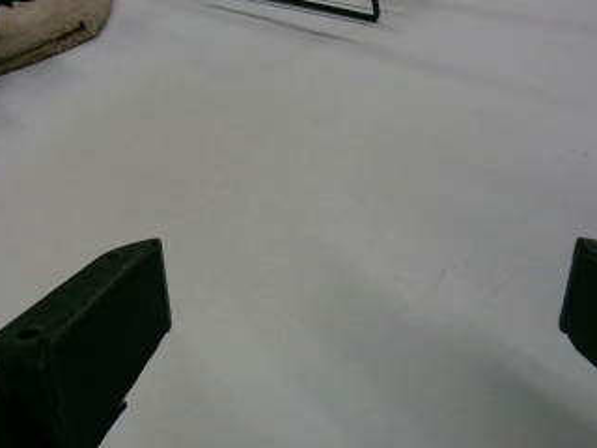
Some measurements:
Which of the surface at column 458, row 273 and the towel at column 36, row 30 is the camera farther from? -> the towel at column 36, row 30
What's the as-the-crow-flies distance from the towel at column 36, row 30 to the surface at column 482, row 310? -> 45.1 centimetres
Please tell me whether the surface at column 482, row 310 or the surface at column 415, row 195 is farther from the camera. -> the surface at column 415, row 195
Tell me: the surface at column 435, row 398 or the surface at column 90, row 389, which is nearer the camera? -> the surface at column 90, row 389
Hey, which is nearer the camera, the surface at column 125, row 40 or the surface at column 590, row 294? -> the surface at column 590, row 294
